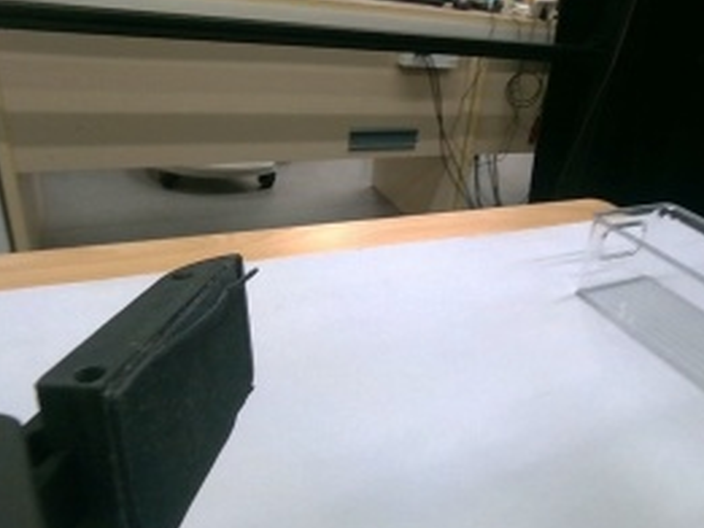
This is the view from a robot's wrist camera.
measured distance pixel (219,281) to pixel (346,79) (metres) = 1.51
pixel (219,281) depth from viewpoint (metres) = 0.09
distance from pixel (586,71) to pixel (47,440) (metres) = 1.58
